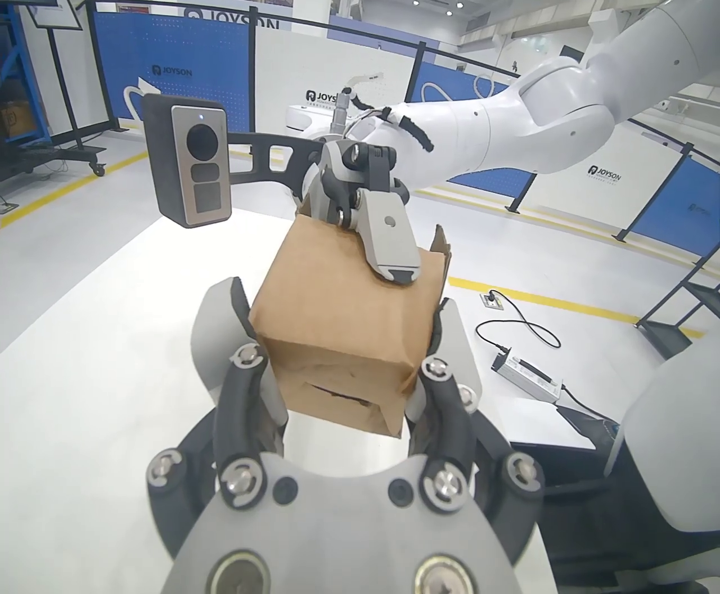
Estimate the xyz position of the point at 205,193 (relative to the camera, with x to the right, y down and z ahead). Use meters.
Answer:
(-0.080, -0.063, 0.154)

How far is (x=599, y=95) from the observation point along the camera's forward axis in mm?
263

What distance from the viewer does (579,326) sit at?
1549mm

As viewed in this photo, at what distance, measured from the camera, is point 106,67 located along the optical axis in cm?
226.1

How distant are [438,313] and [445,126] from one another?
0.812 ft

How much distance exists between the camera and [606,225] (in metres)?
2.884

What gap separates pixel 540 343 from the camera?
1383mm

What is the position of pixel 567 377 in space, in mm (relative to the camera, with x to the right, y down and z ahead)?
(1072, 363, 1241)

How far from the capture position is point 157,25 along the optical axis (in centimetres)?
204.7

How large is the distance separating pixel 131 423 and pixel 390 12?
18.310ft

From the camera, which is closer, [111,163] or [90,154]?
[90,154]

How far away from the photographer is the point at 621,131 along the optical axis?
89.60 inches

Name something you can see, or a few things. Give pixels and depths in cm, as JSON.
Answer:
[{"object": "carton", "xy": [337, 338], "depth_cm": 9.8}]

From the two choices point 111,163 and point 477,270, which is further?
point 111,163

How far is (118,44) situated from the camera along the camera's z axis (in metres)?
2.137

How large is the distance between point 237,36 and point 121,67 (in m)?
1.208

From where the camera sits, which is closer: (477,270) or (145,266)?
(145,266)

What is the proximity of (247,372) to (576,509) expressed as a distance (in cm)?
80.6
